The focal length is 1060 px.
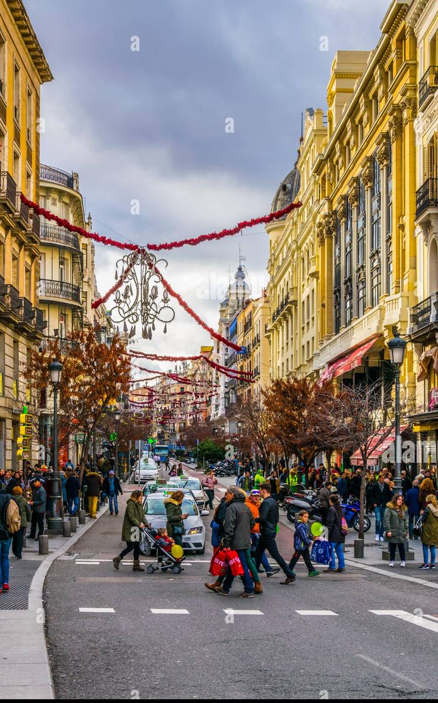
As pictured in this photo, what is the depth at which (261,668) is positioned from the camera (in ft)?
33.9

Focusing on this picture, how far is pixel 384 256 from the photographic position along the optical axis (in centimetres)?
4647

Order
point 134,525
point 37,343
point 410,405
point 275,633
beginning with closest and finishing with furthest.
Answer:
point 275,633 < point 134,525 < point 410,405 < point 37,343

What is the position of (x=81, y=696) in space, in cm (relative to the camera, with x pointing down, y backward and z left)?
(289, -901, 115)

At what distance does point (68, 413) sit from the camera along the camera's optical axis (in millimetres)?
41283

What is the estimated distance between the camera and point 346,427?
113 feet

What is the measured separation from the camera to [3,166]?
1499 inches

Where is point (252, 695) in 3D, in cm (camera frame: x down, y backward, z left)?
(290, -907, -28)

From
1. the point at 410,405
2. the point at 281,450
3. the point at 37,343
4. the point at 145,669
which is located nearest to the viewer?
the point at 145,669

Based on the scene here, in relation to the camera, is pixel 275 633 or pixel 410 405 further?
pixel 410 405

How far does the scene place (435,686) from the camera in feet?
31.0

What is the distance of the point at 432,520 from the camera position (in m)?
20.5

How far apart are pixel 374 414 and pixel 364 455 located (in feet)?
47.5

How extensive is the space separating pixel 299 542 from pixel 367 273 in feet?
107

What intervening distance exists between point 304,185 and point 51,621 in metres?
65.5

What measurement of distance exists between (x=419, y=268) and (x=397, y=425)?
1763 cm

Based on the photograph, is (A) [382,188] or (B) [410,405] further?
(A) [382,188]

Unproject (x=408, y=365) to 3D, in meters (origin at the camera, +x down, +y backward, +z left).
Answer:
(0.53, -41.55, -7.40)

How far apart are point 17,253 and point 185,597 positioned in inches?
1072

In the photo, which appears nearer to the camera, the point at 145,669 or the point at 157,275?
the point at 145,669

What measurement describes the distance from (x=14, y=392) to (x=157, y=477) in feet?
107

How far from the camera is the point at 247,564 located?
654 inches

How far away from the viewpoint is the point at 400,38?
42956 mm
